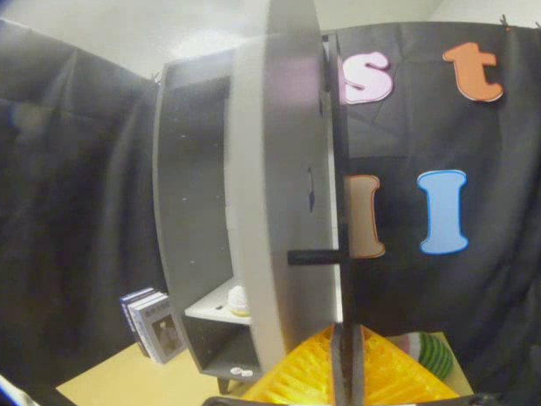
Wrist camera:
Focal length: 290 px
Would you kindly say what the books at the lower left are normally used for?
Books are normally used for reading.

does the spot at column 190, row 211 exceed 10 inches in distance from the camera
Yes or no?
Yes.

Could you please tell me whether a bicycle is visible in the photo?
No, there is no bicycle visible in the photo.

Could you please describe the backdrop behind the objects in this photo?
The backdrop is mostly dark, black fabric hung around the area.

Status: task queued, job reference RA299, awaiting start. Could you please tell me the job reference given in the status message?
RA299

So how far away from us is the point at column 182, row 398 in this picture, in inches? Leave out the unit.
23.6

